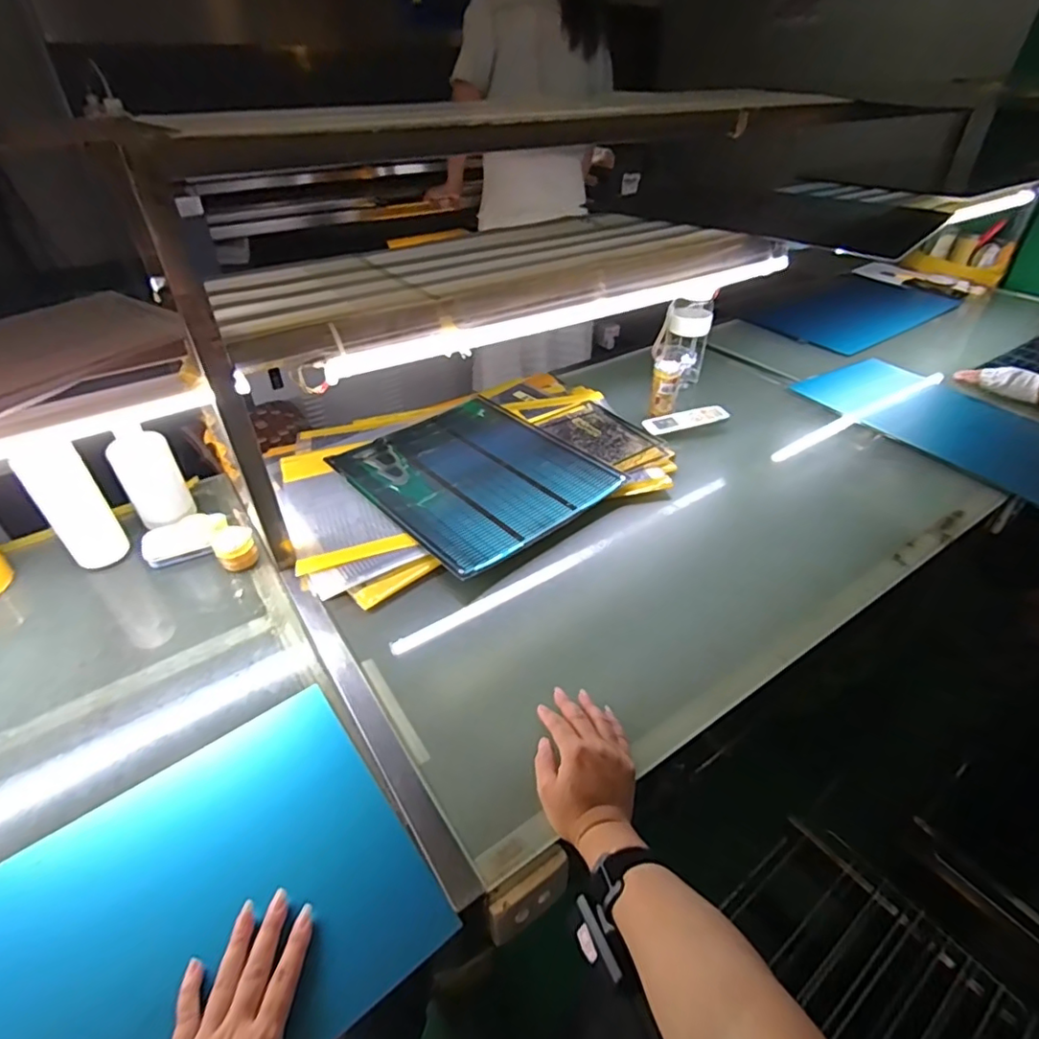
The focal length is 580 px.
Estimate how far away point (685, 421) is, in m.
1.101
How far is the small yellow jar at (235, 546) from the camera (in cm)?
80.8
